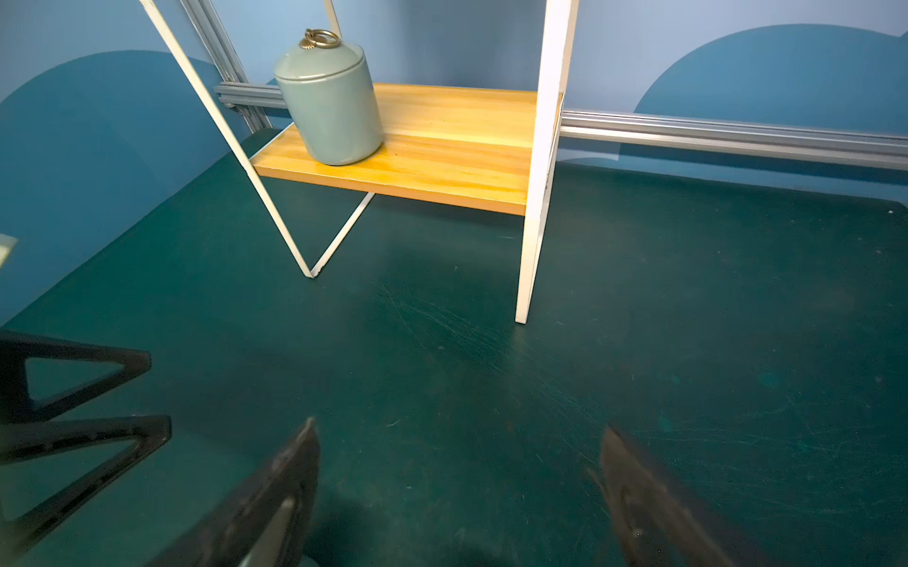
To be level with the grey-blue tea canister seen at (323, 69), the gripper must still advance 23cm.
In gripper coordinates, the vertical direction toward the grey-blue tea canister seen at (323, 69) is up.
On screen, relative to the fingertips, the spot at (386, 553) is lower.
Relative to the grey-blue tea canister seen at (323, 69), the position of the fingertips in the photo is lower.
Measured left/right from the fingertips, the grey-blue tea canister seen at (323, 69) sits 11cm to the left.
